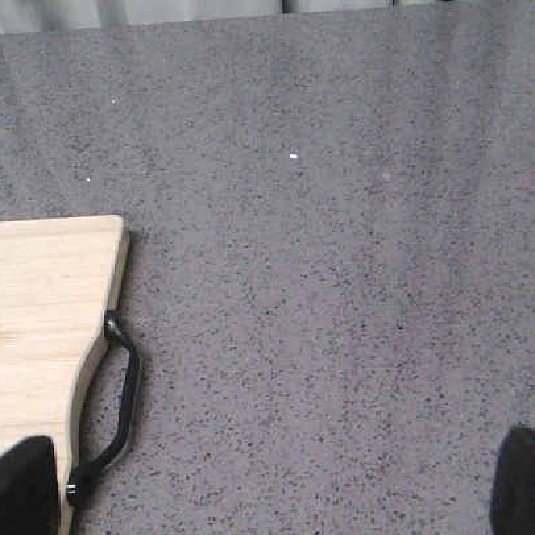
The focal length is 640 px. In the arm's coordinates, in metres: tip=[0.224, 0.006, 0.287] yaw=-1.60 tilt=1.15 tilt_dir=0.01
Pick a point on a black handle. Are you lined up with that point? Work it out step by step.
Black handle: pixel (82, 480)
Spot straight below the gripper: below the image
Gap right in the image ≈ -0.107 m
Gap up in the image ≈ 0.095 m
Image right, in the arm's axes = (cos(yaw), sin(yaw)) = (cos(-1.60), sin(-1.60)) = (-0.029, -1.000)
Image up, in the arm's axes = (-sin(yaw), cos(yaw)) = (1.000, -0.029)
Move = gap right × image right + gap up × image up = -0.107 × (-0.029, -1.000) + 0.095 × (1.000, -0.029) = (0.098, 0.104) m
Target = tip + move = (0.224, 0.006) + (0.098, 0.104) = (0.322, 0.110) m
Distance to move = √(0.098² + 0.104²) = 0.143 m
Lined up (within 0.02 m)? 0.143 ≥ 0.02, so no
